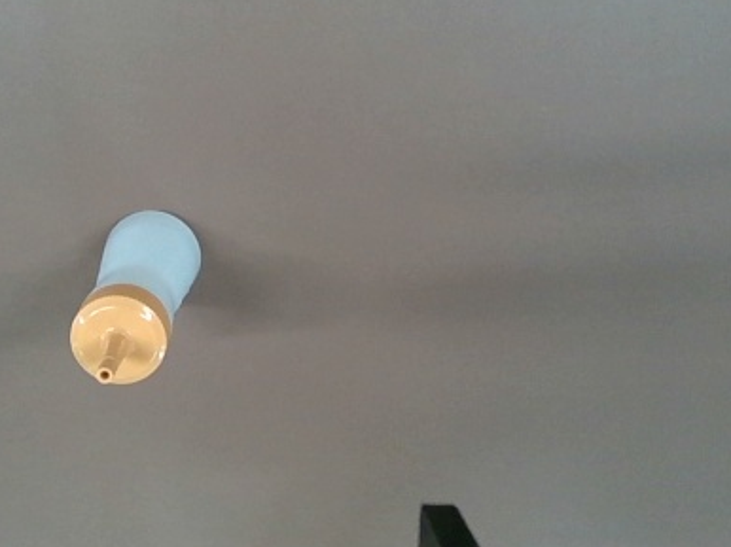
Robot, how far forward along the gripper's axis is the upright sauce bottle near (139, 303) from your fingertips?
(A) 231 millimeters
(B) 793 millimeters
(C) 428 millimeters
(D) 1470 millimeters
A
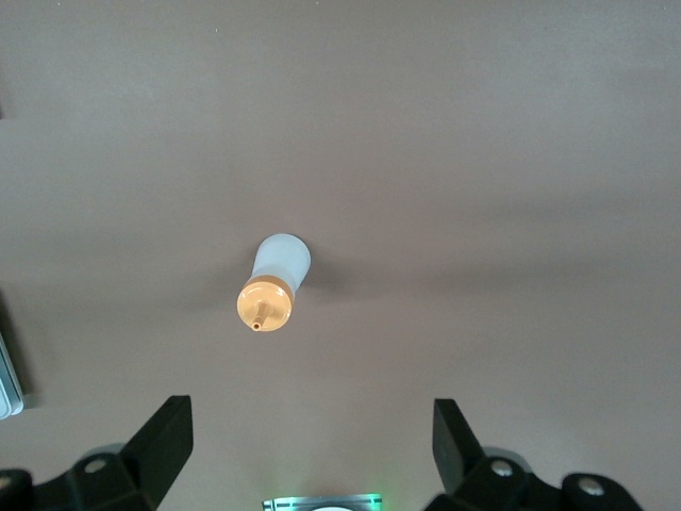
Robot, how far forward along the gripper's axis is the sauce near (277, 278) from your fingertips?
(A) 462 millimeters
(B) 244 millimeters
B
